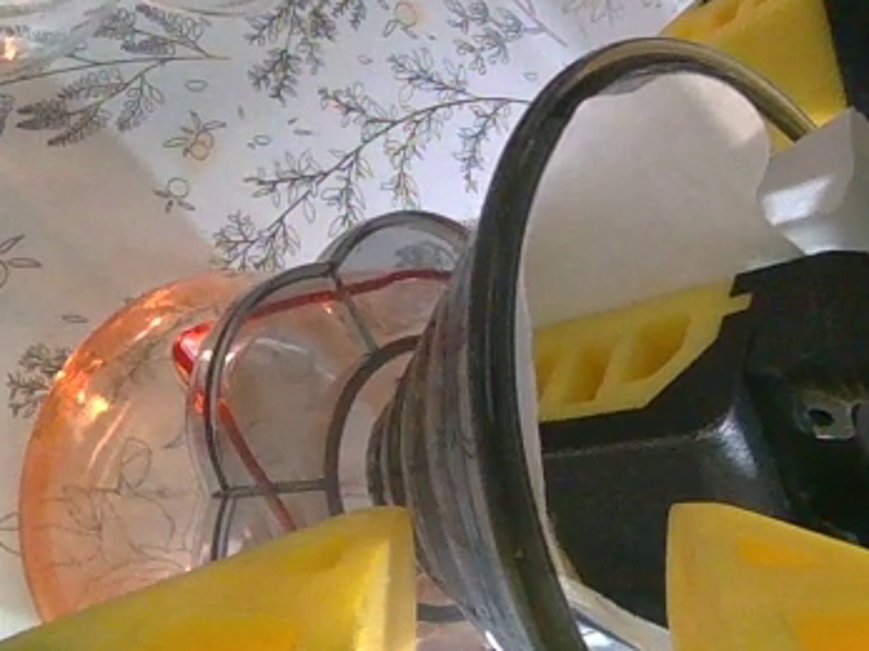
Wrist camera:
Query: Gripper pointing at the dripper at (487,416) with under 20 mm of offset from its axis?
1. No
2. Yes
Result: 2
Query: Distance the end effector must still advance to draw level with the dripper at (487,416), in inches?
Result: 0.5 in
